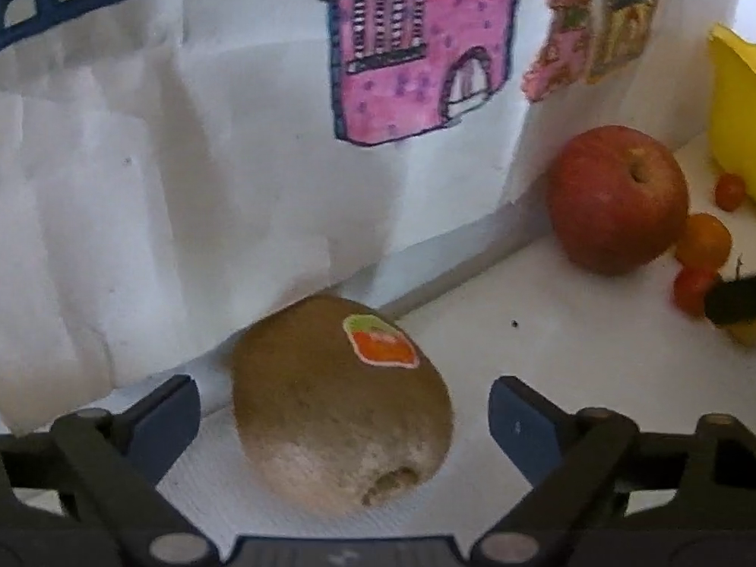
Which direction, left or right from the camera's perspective, does the small orange at (704, 244) travel if someone pushes it directly toward the kiwi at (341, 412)?
Answer:
left
Reading the image from its left edge, does the red apple come later than the kiwi?
Answer:
yes
Someone says the red apple is nearer to the camera than the kiwi. Are they right?
Answer:
no
